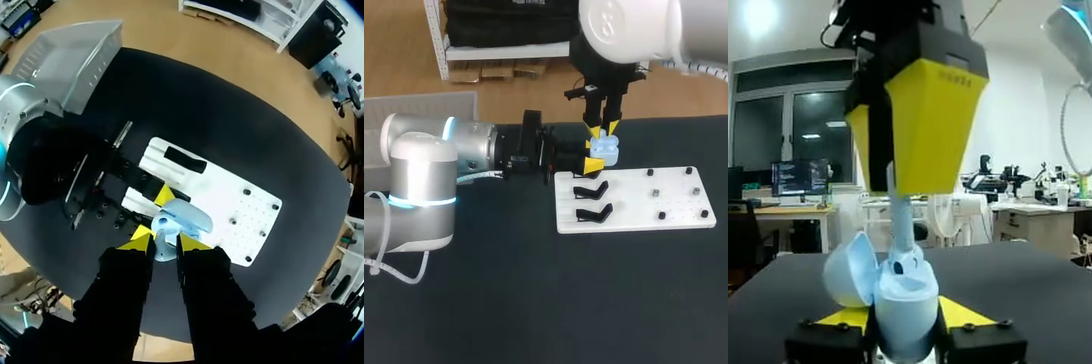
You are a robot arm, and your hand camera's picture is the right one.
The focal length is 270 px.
farthest of point <1062, 176> and the white earbud near <902, 221>: Point <1062, 176>
point <1051, 61> depth: 2.8 metres
point <781, 64> distance from lens: 2.7 metres
3D distance between point <781, 64> and the white earbud near <902, 221>: 3.3 metres
measured depth of point <800, 126>: 2.8 metres
point <997, 266> distance to camera: 0.5 metres
camera range gap point <1036, 108> over point <923, 126>: 2.7 metres
point <1036, 108>–point <923, 126> distance: 3.1 metres
